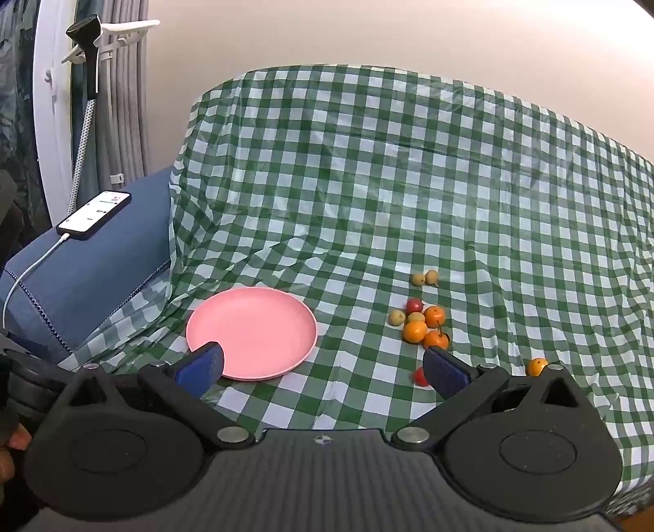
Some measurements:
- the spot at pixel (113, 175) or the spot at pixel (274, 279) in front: spot at pixel (274, 279)
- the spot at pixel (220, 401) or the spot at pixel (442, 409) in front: spot at pixel (442, 409)
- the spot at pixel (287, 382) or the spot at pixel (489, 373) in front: spot at pixel (489, 373)
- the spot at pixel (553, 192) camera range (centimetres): 61
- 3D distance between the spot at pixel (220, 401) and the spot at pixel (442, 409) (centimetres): 35
